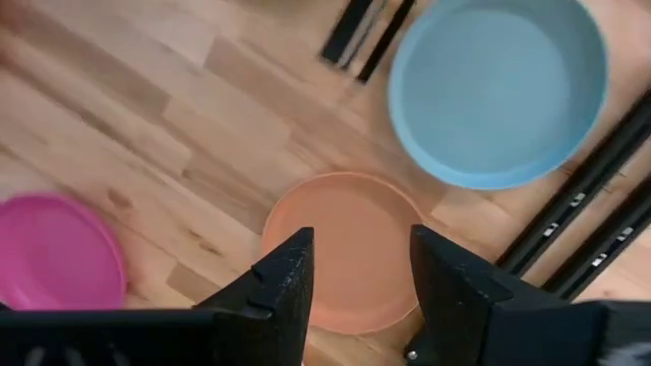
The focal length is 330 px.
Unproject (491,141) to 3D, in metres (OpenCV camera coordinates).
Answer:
(0.154, -0.041, 0.318)

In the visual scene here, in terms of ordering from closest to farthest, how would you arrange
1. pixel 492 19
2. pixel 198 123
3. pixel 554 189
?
pixel 492 19 < pixel 554 189 < pixel 198 123

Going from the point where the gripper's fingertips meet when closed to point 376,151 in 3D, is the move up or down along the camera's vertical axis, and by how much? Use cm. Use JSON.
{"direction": "up", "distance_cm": 5.2}

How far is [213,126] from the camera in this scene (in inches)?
14.38

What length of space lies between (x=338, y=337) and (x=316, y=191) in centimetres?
18.5

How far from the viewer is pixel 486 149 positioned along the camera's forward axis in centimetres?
31.9

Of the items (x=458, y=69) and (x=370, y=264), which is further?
(x=370, y=264)

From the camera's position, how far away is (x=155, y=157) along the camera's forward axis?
0.384 m

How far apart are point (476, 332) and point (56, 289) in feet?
1.875

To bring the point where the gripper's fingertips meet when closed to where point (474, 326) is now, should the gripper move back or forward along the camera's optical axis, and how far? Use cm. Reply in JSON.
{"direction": "back", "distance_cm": 4.2}

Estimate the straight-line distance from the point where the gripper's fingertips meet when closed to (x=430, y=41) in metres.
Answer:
0.256

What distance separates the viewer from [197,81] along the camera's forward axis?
35.6 centimetres

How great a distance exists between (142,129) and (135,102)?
0.103 feet

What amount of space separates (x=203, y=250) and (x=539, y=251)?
0.372m

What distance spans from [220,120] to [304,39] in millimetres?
126

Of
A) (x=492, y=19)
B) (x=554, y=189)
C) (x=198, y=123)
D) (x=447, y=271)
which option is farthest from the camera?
(x=198, y=123)

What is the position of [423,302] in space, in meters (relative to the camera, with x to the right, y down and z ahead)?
(0.025, 0.033, 0.092)

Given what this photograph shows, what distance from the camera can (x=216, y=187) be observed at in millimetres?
381

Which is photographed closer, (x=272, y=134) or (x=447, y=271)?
(x=447, y=271)

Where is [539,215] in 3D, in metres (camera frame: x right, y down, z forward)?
(0.209, 0.031, 0.331)

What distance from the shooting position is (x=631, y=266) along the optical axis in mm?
317

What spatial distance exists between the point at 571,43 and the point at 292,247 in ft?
1.096

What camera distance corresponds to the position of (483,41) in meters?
0.299

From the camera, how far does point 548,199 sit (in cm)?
32.8

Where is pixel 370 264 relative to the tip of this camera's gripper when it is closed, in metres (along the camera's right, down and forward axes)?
(0.032, 0.073, 0.265)

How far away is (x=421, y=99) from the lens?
1.045 ft

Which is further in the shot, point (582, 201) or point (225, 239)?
point (225, 239)
